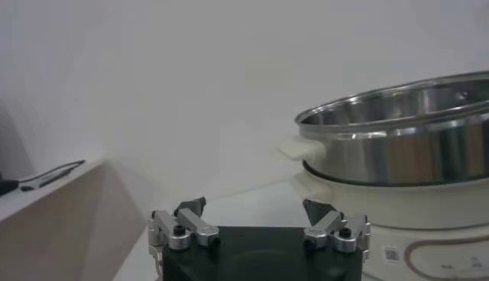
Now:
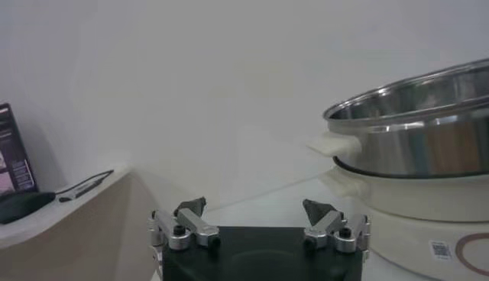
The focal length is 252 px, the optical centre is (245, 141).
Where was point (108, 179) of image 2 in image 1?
[79, 169]
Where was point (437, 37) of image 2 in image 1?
[412, 51]
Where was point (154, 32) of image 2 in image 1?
[136, 21]
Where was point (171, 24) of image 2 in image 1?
[154, 14]
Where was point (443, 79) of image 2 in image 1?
[412, 92]
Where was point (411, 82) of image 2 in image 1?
[381, 93]
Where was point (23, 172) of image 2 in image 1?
out of view
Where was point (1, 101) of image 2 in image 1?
out of view
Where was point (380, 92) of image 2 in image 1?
[351, 100]
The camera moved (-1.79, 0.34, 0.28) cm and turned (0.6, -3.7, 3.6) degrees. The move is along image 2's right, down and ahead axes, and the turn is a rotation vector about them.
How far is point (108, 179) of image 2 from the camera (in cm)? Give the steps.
In image 1: (79, 169)
Lens distortion: small
Corrected for the turn = (79, 169) rotated by (-0.6, 3.7, -3.6) degrees = (103, 180)
Parallax in x = 103 - 108 = -5 px, too small to triangulate
Depth ~ 59.9 cm
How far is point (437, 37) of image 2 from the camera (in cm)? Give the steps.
In image 1: (412, 51)
Lens distortion: small
Corrected for the turn = (412, 51) rotated by (-0.6, 3.7, -3.6) degrees = (429, 39)
Parallax in x = 429 - 437 = -8 px, too small to triangulate
Depth ~ 65.7 cm
